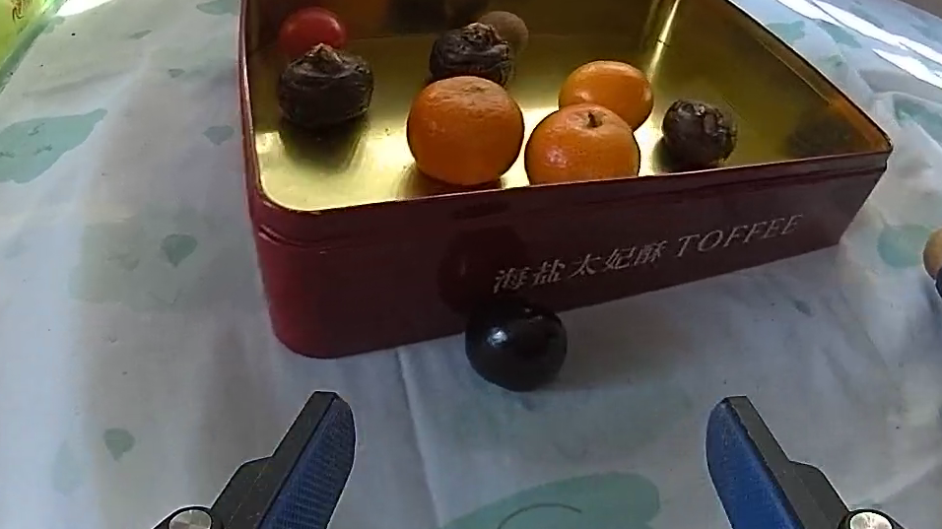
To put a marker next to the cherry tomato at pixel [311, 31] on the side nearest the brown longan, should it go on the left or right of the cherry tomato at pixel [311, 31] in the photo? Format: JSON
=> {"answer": "right"}
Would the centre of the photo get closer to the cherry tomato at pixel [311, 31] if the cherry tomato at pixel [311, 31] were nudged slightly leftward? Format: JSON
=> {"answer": "no"}
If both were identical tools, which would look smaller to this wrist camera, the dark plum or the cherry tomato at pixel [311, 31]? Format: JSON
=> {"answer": "the cherry tomato"}
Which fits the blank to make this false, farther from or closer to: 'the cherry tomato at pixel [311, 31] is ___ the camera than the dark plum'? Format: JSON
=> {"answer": "closer to"}
